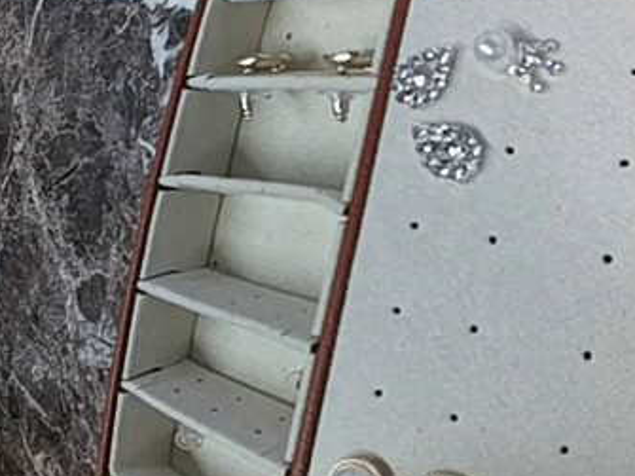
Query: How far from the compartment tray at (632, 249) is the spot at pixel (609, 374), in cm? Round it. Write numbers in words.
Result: two centimetres
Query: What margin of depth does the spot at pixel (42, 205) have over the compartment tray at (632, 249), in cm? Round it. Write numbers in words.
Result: fourteen centimetres
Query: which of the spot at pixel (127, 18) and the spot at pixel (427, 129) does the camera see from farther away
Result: the spot at pixel (127, 18)
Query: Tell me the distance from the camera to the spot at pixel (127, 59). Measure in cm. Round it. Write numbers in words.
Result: twenty-one centimetres
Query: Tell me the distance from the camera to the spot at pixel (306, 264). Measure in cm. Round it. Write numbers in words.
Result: fourteen centimetres
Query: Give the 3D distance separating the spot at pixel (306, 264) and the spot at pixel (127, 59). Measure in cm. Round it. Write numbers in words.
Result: eleven centimetres
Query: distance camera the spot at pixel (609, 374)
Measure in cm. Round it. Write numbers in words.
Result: eight centimetres
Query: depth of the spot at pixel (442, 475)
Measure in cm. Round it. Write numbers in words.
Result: ten centimetres
